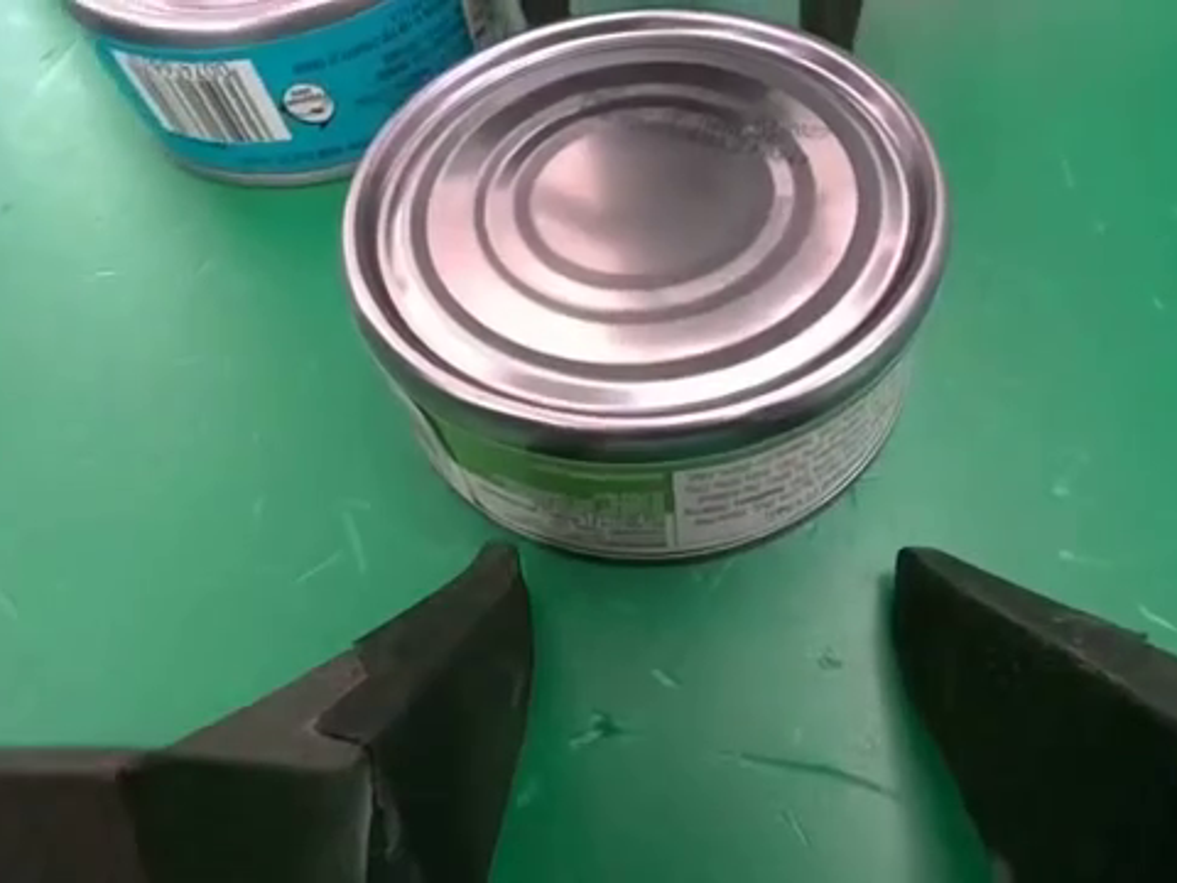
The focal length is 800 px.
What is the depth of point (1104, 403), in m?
0.118
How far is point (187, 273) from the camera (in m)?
0.145
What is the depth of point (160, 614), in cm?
11.1
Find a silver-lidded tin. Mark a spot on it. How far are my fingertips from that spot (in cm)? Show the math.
Where the fingertips would meet: pixel (733, 581), depth ≈ 10.9 cm
Silver-lidded tin: pixel (648, 204), depth ≈ 9.3 cm
Ahead = object depth − fingertip depth = 9.3 − 10.9 = -1.6 cm
Right of the fingertips ≈ -1.2 cm
Down from the fingertips ≈ -4.7 cm
Straight-line distance = √(ahead² + right² + down²) = √((-1.6)² + (-1.2)² + (-4.7)²) = 5.1 cm
